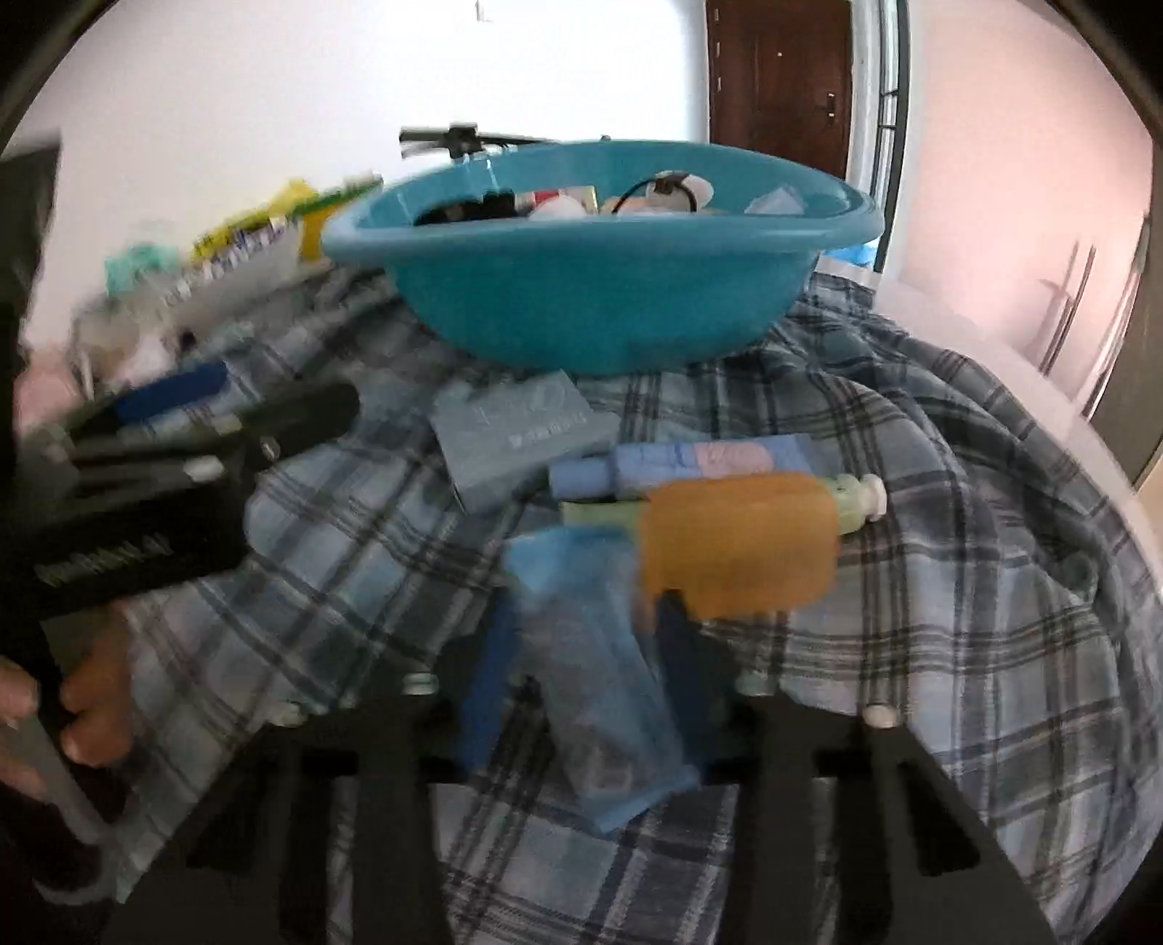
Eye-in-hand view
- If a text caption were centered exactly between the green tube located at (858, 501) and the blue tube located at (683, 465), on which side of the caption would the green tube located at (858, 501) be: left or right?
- Right
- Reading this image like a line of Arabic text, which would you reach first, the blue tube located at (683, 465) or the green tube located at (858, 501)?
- The green tube
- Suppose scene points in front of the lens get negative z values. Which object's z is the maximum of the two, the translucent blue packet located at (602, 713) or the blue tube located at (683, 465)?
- The translucent blue packet
